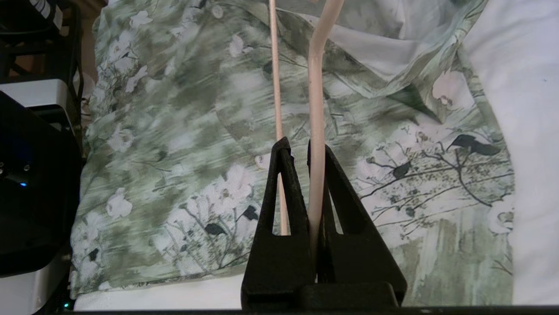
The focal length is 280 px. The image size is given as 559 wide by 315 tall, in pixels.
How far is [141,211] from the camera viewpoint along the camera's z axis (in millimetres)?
338

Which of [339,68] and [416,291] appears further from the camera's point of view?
[339,68]

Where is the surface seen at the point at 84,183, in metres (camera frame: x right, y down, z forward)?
(-0.272, 0.033, 0.391)

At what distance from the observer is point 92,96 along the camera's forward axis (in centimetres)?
45.8

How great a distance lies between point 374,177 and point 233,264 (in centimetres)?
15.9

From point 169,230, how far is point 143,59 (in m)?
0.272

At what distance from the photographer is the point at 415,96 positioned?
26.4 centimetres

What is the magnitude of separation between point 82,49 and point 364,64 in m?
0.558

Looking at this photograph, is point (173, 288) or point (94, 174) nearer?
point (173, 288)

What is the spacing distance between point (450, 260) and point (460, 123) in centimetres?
11.8

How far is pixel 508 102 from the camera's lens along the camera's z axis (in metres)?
0.256

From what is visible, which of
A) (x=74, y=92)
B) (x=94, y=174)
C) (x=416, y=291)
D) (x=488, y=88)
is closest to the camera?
(x=416, y=291)

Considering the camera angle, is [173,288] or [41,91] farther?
[41,91]

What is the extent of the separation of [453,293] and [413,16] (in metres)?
0.266

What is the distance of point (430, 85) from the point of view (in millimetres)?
257

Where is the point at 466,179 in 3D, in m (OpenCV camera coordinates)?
(0.150, 0.016, 0.227)

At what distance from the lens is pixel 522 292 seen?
20.4 cm

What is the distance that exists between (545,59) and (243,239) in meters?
0.330

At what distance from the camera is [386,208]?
247 mm

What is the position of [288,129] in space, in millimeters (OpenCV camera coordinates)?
(9, -33, 306)

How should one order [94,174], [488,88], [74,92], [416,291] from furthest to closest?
[74,92]
[94,174]
[488,88]
[416,291]

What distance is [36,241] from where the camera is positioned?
375 mm

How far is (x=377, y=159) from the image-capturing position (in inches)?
10.39
